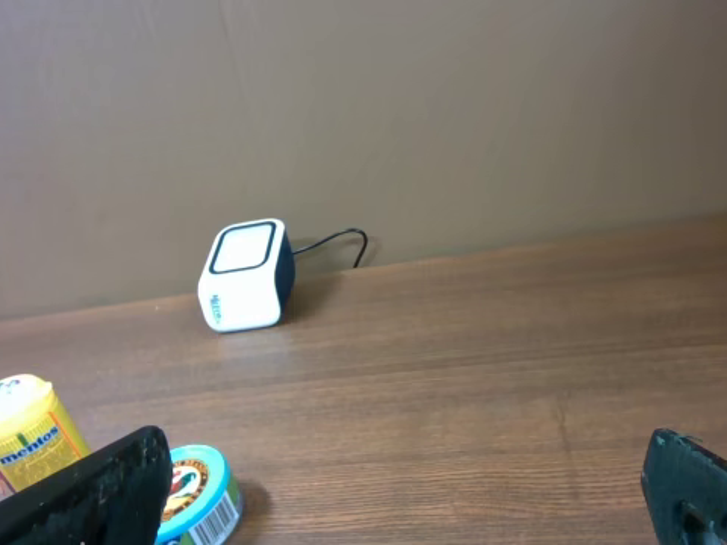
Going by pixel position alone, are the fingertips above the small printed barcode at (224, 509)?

Yes.

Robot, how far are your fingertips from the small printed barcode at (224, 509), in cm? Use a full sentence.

The straight-line distance between the gripper tips and the small printed barcode at (224, 509) is 25.8 centimetres.

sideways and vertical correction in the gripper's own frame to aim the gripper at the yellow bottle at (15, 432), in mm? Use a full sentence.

In the gripper frame, pointing the fingers straight at the yellow bottle at (15, 432) calls for a shift of 255 millimetres to the left and 155 millimetres down.

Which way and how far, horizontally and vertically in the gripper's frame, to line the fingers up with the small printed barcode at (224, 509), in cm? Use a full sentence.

In the gripper's own frame, pointing the fingers straight at the small printed barcode at (224, 509) calls for a shift of 11.3 centimetres to the left and 18.6 centimetres down.

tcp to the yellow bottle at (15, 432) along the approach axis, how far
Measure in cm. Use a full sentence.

To be level with the yellow bottle at (15, 432), the gripper must still advance 17.0 centimetres.

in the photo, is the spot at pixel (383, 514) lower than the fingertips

Yes.

